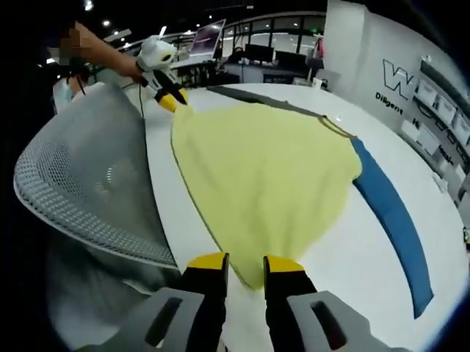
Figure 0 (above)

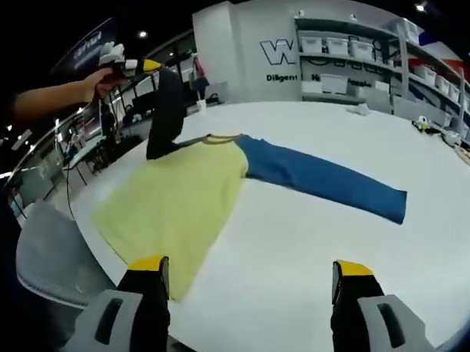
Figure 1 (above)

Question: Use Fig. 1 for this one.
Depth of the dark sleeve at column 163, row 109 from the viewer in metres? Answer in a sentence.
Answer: The dark sleeve at column 163, row 109 is at a depth of 0.366 metres.

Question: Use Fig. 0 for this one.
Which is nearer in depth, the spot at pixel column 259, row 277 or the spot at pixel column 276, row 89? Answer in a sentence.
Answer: Of the spot at pixel column 276, row 89 and the spot at pixel column 259, row 277, the one nearer the lens is the spot at pixel column 259, row 277.

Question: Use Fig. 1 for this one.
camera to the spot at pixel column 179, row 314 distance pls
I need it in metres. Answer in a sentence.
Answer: Looking through the camera, the spot at pixel column 179, row 314 is about 0.120 metres away.

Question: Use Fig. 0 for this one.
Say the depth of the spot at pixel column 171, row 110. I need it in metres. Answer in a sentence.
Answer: Seen from the camera, the spot at pixel column 171, row 110 lies at a depth of 0.292 metres.

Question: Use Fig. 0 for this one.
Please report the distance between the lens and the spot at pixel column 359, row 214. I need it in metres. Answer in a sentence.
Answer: The distance from the camera to the spot at pixel column 359, row 214 comes out to 0.178 metres.

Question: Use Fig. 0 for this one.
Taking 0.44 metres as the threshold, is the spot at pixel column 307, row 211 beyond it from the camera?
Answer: no

